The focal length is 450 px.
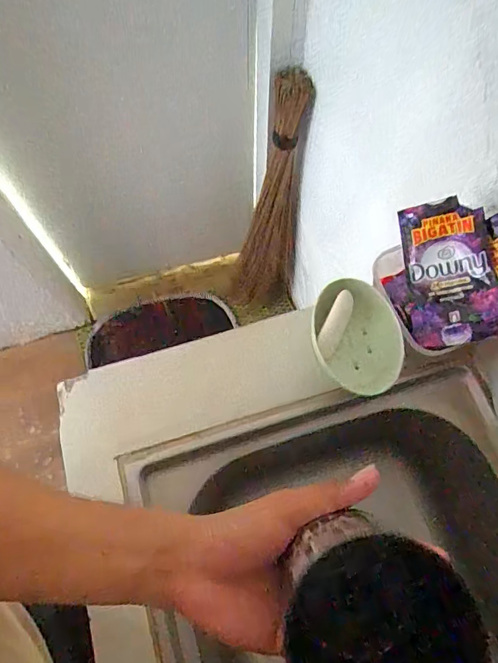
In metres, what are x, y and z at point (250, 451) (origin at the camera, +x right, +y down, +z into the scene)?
(0.002, 0.127, 0.472)

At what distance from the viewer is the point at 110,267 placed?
146.6 cm

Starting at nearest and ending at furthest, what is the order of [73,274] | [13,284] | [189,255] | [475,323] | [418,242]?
[475,323] < [418,242] < [13,284] < [73,274] < [189,255]

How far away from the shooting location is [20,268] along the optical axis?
104.8 cm

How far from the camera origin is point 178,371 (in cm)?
49.2

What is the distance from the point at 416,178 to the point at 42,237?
1.028 m

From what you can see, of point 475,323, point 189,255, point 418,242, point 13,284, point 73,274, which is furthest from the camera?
point 189,255

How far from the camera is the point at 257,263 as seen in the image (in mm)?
1463

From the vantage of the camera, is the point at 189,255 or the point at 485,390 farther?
the point at 189,255

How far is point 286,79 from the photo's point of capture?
87.3cm

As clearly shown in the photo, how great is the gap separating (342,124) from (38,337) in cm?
105.6

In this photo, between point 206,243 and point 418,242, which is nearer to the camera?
point 418,242

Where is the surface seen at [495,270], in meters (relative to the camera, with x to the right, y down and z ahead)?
(0.244, -0.060, 0.440)

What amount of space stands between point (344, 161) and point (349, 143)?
0.188 feet

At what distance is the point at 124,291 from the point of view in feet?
5.102

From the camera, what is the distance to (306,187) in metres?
1.214

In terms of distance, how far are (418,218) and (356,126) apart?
27.00 inches

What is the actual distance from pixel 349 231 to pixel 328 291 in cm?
96.5

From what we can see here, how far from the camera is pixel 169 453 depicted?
0.458 metres

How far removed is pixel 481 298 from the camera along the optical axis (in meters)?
0.441

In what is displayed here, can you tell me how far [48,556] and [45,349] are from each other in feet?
4.170

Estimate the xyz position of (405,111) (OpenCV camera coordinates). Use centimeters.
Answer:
(36.5, -51.3, 103.8)

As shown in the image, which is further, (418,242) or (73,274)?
(73,274)
